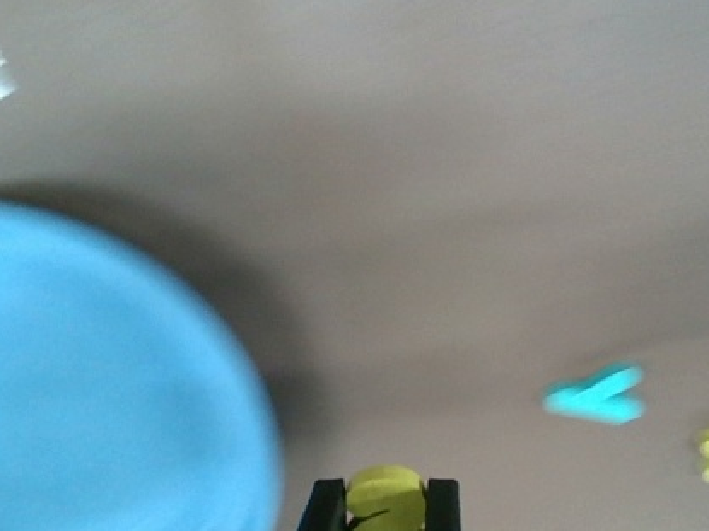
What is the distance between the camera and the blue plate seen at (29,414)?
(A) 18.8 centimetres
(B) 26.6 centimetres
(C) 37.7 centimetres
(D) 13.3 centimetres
B
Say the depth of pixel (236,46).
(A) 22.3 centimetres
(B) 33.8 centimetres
A
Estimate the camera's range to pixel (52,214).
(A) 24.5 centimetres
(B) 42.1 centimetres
A
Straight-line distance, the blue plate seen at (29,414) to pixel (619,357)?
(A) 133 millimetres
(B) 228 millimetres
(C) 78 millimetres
B
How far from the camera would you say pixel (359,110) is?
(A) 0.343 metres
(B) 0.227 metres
B
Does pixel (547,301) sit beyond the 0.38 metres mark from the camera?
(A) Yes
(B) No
B
